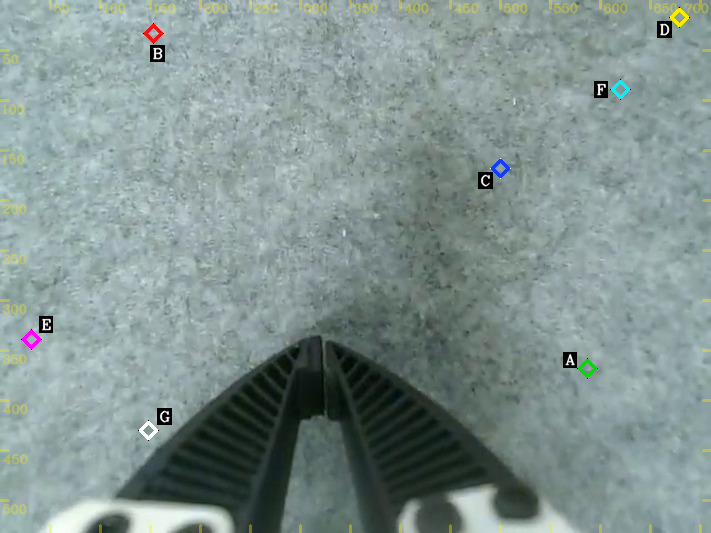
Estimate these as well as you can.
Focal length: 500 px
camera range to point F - 19.2 cm
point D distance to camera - 20.4 cm
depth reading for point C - 17.9 cm
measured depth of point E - 15.3 cm
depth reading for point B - 18.7 cm
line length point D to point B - 20.9 cm
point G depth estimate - 14.8 cm
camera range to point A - 16.1 cm
